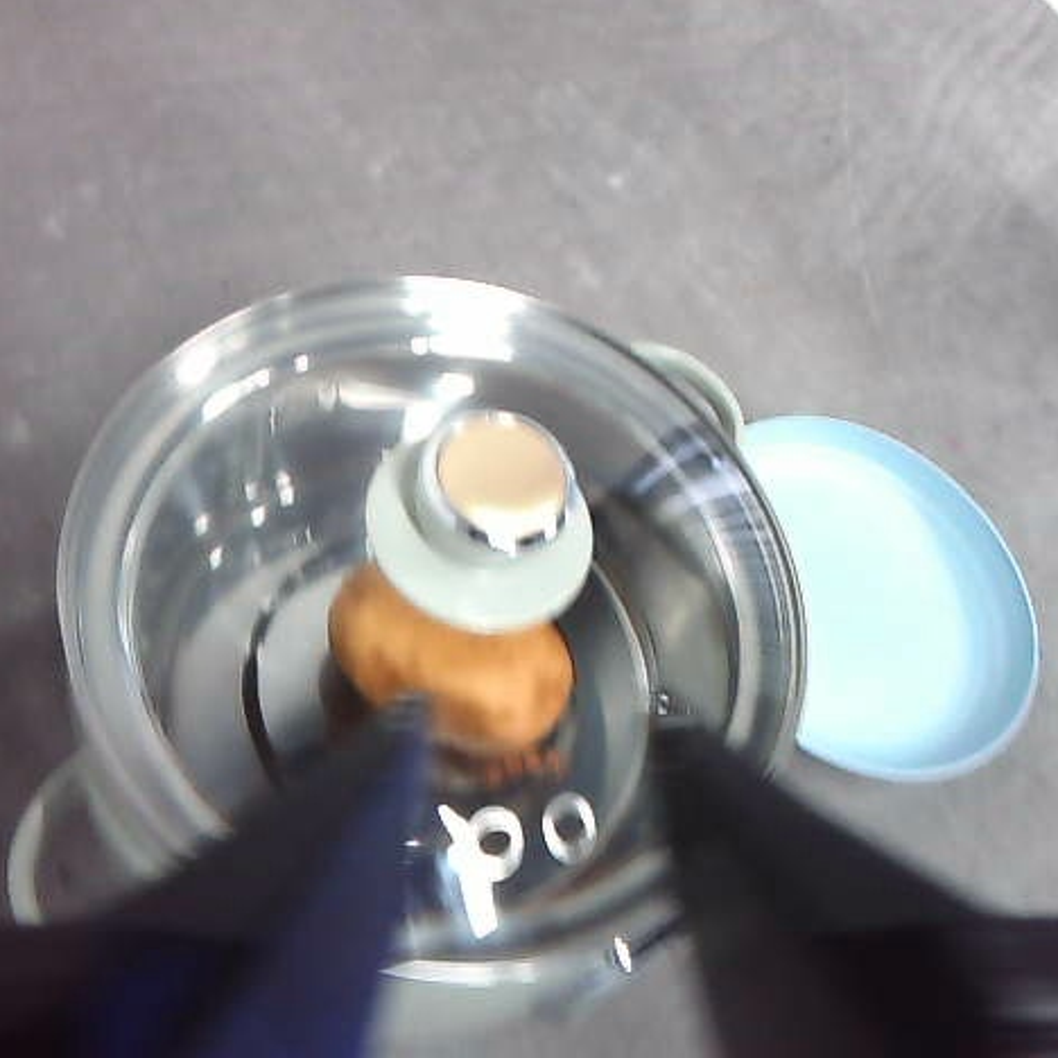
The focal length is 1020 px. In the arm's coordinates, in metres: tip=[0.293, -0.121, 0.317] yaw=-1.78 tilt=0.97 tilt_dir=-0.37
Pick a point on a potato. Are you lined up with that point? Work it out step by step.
Potato: at (457, 670)
Where the gripper would land if lowered straight down: (350, 1047)
Offset right in the picture ~ 0.016 m
Offset up in the picture ~ 0.095 m
Picture right, in the arm's axes = (cos(yaw), sin(yaw)) = (cos(-1.78), sin(-1.78)) = (-0.208, -0.978)
Picture up, in the arm's axes = (-sin(yaw), cos(yaw)) = (0.978, -0.208)
Move = offset right * picture right + offset up * picture up = 0.016 * (-0.208, -0.978) + 0.095 * (0.978, -0.208) = (0.090, -0.035) m
Goal = tip + move = (0.293, -0.121) + (0.090, -0.035) = (0.383, -0.156) m
Distance to move = sqrt(0.090**2 + (-0.035)**2) = 0.097 m
Lined up (within 0.02 m)? 0.097 >= 0.02, so no
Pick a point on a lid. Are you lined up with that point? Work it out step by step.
Lid: at (249, 496)
Where the gripper would land if lowered straight down: (350, 1047)
Offset right in the picture ~ -0.061 m
Offset up in the picture ~ 0.161 m
Picture right, in the arm's axes = (cos(yaw), sin(yaw)) = (cos(-1.78), sin(-1.78)) = (-0.208, -0.978)
Picture up, in the arm's axes = (-sin(yaw), cos(yaw)) = (0.978, -0.208)
Move = offset right * picture right + offset up * picture up = -0.061 * (-0.208, -0.978) + 0.161 * (0.978, -0.208) = (0.170, 0.026) m
Goal = tip + move = (0.293, -0.121) + (0.170, 0.026) = (0.463, -0.095) m
Distance to move = sqrt(0.170**2 + 0.026**2) = 0.172 m
Lined up (within 0.02 m)? 0.172 >= 0.02, so no
